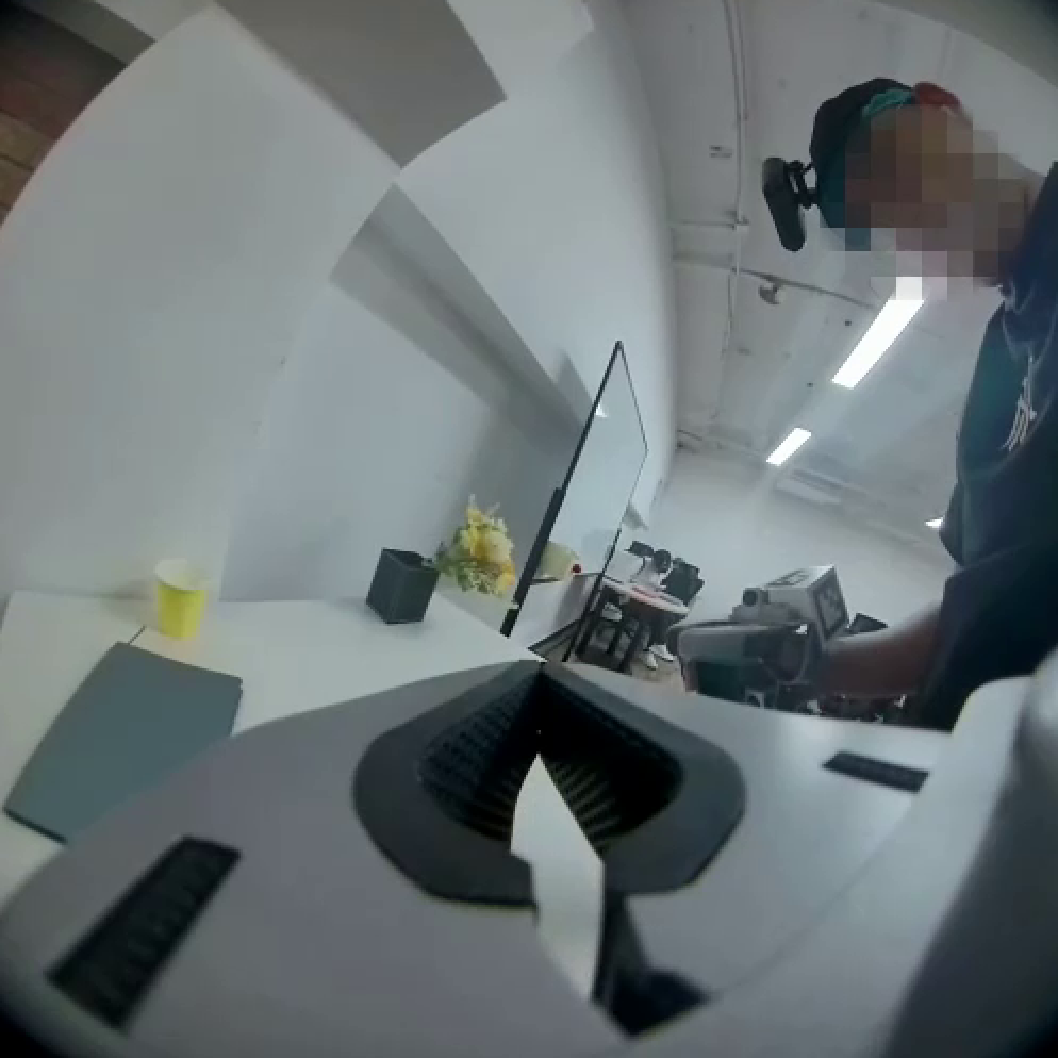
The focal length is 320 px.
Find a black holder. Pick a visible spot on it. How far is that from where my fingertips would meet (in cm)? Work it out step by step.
Where the fingertips would meet: pixel (555, 659), depth ≈ 11.0 cm
Black holder: pixel (405, 580), depth ≈ 55.1 cm
Forward = object depth - fingertip depth = 55.1 - 11.0 = 44.1 cm
Right of the fingertips ≈ -24.0 cm
Down from the fingertips ≈ 7.1 cm
Distance = √(forward² + right² + down²) = √(44.1² + (-24.0)² + 7.1²) = 50.7 cm
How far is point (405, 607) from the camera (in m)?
0.57
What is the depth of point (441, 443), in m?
0.91
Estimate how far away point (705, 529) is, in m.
4.60
